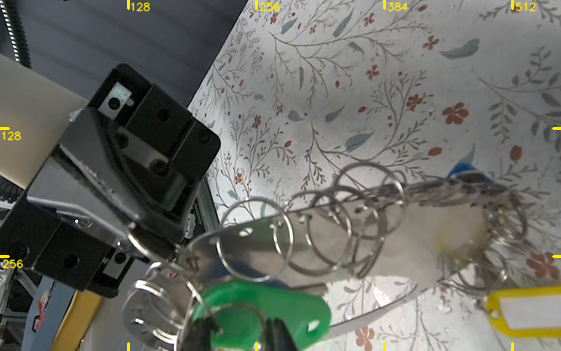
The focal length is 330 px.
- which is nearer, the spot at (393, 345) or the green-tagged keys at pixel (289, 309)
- the green-tagged keys at pixel (289, 309)
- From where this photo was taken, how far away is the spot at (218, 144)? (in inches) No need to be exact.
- 7 inches
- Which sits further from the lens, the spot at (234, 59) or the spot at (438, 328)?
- the spot at (234, 59)
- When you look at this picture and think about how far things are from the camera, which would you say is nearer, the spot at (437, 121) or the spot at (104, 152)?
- the spot at (104, 152)
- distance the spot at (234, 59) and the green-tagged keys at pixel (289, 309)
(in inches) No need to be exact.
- 20 inches
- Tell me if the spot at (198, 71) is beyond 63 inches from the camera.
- no
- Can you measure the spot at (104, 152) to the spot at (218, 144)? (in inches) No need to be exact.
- 3 inches
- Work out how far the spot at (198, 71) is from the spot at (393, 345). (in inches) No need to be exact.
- 24 inches
